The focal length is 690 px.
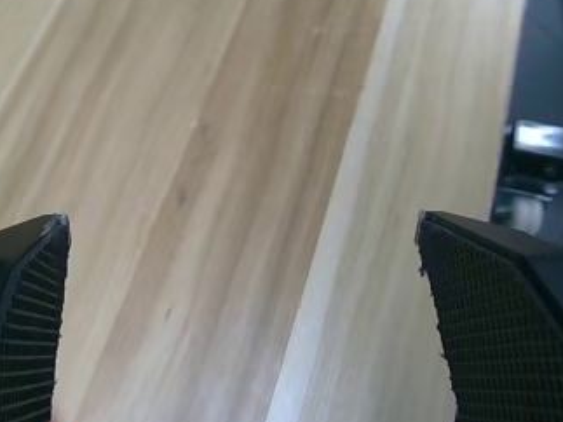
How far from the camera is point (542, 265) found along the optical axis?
0.269 ft

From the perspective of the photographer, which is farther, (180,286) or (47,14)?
(47,14)

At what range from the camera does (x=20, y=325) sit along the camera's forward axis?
0.07 m

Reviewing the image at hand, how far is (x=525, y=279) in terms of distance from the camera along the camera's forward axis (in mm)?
81

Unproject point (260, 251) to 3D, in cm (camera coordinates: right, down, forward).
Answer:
(-0.8, 1.4, 23.8)

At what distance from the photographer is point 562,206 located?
0.95 metres

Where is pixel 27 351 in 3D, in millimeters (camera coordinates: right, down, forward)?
(-30, 16, 78)

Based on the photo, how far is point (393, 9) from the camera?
286 millimetres

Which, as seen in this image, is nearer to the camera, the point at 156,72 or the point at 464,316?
the point at 464,316

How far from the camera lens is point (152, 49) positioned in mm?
276

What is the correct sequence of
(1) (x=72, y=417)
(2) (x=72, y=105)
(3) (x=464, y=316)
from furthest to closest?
(2) (x=72, y=105) → (1) (x=72, y=417) → (3) (x=464, y=316)

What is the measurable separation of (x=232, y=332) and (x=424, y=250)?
123 millimetres

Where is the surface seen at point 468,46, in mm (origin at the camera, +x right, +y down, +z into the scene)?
(73, -65, 278)

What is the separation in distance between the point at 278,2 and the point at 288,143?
69 millimetres

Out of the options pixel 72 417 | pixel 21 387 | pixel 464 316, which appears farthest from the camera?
pixel 72 417

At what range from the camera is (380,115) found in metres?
0.26

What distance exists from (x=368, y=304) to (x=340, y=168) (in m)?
0.05

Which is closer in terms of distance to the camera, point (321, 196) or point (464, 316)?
point (464, 316)

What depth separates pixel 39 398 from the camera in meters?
0.08

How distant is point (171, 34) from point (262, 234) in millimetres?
98

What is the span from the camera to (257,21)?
0.28 metres

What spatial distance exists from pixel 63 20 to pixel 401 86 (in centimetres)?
14.3
